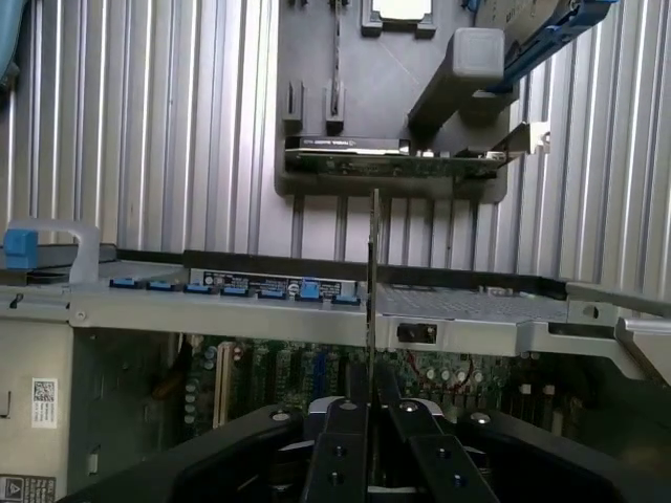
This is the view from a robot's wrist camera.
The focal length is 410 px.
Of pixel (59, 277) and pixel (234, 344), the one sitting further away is pixel (234, 344).
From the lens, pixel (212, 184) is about 37 centimeters away.
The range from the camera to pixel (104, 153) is 36 centimeters.
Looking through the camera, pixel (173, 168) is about 37 centimeters away.
